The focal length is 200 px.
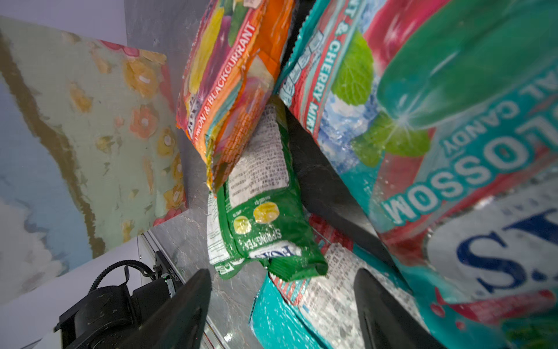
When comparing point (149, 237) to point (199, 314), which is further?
point (149, 237)

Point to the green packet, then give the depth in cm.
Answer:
(262, 211), 11.5 cm

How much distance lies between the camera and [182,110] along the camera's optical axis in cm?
14.7

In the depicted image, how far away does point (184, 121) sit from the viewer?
0.14 m

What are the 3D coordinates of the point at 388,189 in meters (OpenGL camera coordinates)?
(0.046, -0.008, -0.084)

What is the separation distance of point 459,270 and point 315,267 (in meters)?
0.06

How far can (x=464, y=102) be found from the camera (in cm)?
6.3

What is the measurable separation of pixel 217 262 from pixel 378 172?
144 millimetres

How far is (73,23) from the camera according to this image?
417 millimetres

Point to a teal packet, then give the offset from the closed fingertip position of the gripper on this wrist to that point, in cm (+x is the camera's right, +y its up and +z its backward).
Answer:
[317,302], offset (2.1, -2.3, -2.1)

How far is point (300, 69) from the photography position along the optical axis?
104 mm

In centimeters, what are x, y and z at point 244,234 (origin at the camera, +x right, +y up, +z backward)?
(-2.3, -3.9, -12.6)

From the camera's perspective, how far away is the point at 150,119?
24.3 centimetres

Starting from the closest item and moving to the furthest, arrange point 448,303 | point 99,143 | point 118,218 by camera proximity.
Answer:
point 448,303, point 99,143, point 118,218

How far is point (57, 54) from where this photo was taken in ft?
0.56

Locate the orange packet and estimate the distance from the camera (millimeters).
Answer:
[235, 90], 100 millimeters

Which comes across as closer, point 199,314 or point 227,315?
point 199,314

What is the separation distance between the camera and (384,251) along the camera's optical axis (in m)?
0.12

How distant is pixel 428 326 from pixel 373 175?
2.75 inches

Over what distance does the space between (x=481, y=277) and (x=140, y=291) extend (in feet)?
1.53
